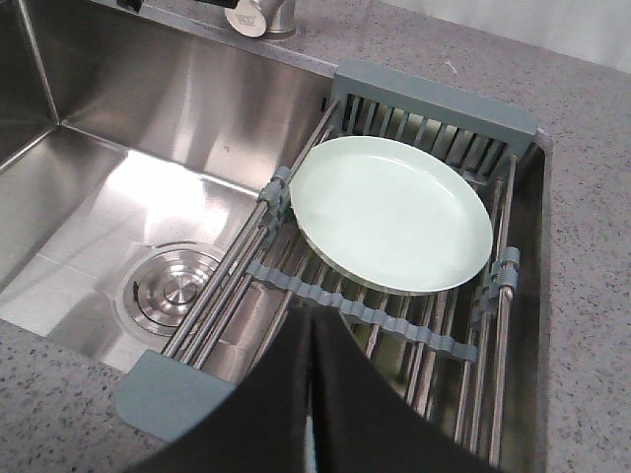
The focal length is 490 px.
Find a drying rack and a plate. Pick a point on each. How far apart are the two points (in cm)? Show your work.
Drying rack: pixel (478, 135), depth ≈ 45.0 cm
Plate: pixel (390, 217), depth ≈ 42.6 cm
Offset across the image ≈ 11.2 cm
Depth offset = 45.0 - 42.6 = 2.4 cm
Distance = sqrt(offset across the image^2 + depth offset^2) = sqrt(11.2^2 + 2.4^2) = 11.5 cm
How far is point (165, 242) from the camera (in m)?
0.533
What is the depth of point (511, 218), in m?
0.414
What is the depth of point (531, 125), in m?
0.436
